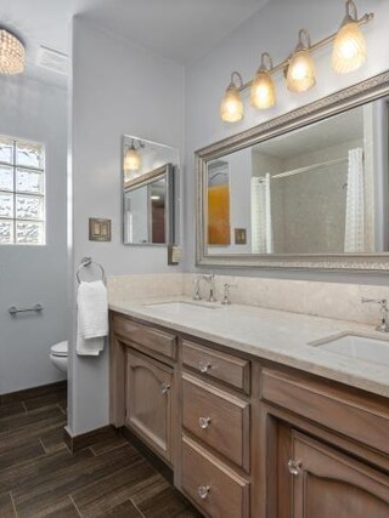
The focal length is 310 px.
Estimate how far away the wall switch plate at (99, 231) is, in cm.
187.0
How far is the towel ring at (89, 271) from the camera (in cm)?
181.7
